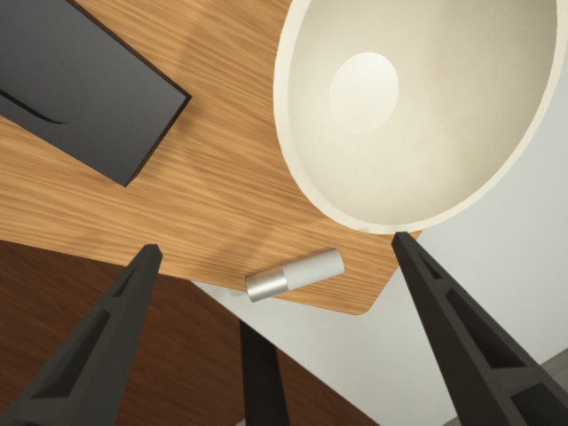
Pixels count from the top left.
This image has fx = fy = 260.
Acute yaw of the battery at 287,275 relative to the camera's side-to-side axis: 13 deg
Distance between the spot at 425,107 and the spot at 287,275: 12.7 cm
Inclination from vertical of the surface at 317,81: 44 deg
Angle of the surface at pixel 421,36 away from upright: 43 deg
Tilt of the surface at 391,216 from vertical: 13 deg
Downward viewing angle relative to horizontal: 63 deg
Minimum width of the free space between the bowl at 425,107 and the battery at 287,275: 4.8 cm
